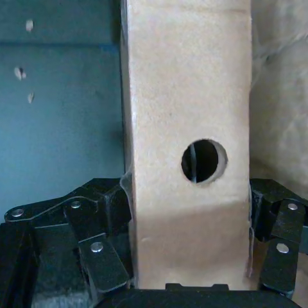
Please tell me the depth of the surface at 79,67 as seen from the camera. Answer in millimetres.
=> 237 millimetres
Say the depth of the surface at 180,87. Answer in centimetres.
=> 11.3 centimetres
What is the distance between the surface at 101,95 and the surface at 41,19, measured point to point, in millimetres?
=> 73 millimetres
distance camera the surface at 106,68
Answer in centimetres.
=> 24.1 centimetres
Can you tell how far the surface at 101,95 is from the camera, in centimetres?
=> 24.4 centimetres
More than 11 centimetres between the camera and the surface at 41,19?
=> Yes
